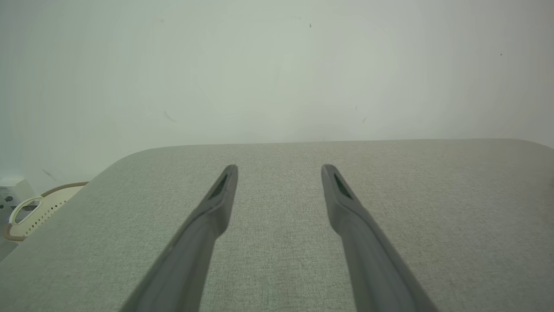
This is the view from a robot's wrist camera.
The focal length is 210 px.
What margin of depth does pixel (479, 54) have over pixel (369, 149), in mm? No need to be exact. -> 119mm
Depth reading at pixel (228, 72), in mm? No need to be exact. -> 526mm
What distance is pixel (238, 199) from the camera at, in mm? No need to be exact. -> 287mm
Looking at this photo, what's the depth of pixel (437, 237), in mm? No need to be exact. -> 227mm
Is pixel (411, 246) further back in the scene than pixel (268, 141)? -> nope
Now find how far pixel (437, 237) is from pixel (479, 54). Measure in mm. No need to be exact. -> 594mm
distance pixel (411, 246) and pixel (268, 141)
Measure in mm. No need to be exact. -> 440mm
